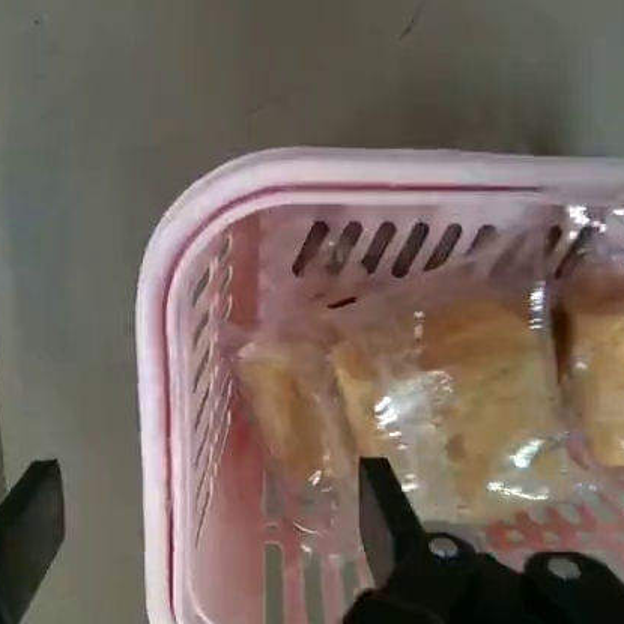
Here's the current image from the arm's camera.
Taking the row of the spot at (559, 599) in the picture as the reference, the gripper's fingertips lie above it.
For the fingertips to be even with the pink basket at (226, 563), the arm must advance 7.6cm.
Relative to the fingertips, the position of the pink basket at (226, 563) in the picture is lower.
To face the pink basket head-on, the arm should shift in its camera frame down.
